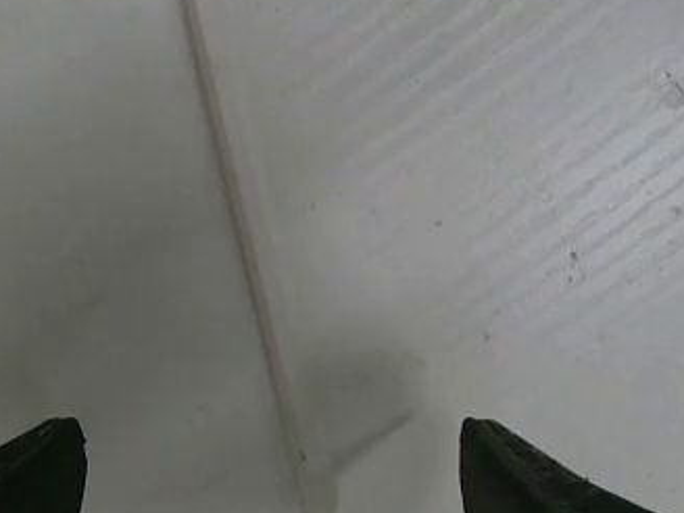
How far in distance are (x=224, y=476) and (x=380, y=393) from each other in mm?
35

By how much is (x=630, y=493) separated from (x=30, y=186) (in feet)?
0.451

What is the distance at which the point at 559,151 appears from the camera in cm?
15.1

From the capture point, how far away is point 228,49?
5.35 inches

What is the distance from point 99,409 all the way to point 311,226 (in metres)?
0.053

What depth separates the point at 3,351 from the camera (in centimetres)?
14.4

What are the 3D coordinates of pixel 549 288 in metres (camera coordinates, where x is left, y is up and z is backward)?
(-0.039, -0.007, -0.158)

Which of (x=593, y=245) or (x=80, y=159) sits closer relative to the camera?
(x=80, y=159)

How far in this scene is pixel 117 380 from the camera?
0.489 feet

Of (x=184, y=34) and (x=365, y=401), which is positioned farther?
(x=365, y=401)

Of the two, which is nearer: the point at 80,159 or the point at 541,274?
the point at 80,159

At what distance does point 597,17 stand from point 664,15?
1.2 centimetres

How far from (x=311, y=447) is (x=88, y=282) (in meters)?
0.054

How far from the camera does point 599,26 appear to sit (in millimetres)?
146

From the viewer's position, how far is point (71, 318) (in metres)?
0.144

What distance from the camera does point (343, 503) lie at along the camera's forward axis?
0.541 ft

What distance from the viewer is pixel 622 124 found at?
0.496 feet

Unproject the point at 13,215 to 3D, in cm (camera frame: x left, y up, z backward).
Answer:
(5.6, 0.7, -13.8)

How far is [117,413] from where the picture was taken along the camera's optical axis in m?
0.151

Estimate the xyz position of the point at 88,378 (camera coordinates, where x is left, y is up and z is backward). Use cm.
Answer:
(4.7, -2.3, -14.8)
